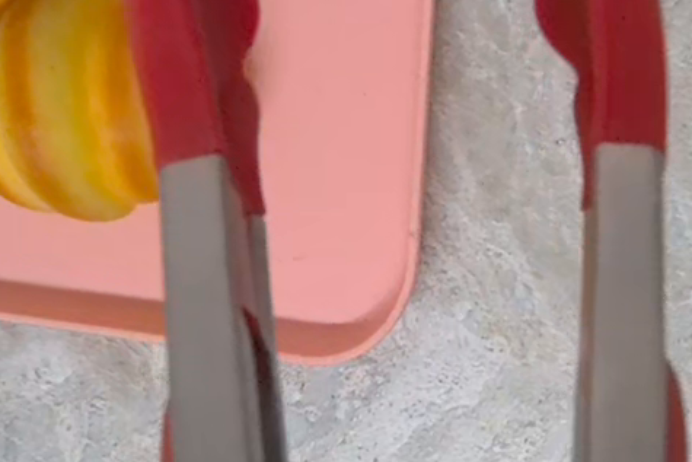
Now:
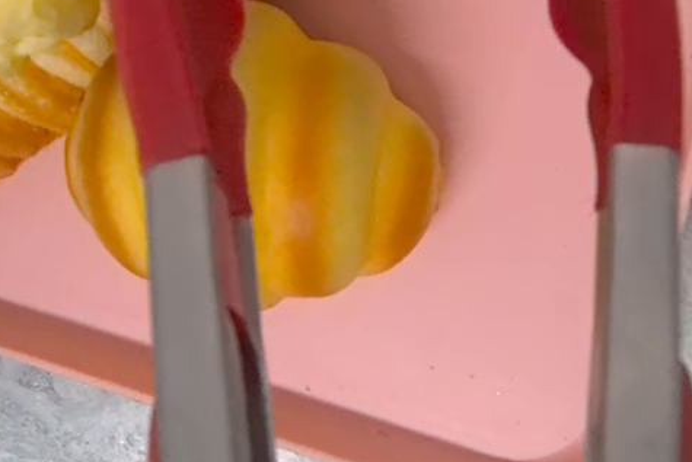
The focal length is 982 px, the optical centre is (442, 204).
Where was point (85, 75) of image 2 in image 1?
out of view
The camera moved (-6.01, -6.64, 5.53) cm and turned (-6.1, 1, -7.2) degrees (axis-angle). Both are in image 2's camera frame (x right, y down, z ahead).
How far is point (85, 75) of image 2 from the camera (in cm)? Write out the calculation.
Same point in image 1: out of view, so can't triangulate
Depth by eye ~ 24.8 cm
